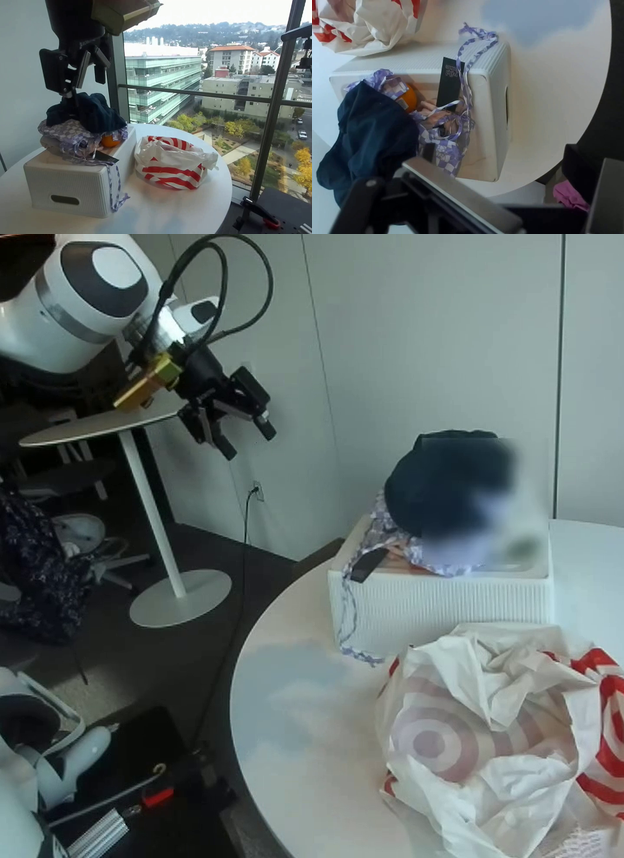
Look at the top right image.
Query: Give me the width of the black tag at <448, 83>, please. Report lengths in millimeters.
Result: 38
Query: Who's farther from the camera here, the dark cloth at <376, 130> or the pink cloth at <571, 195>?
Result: pink cloth
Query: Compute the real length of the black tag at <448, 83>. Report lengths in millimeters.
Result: 80
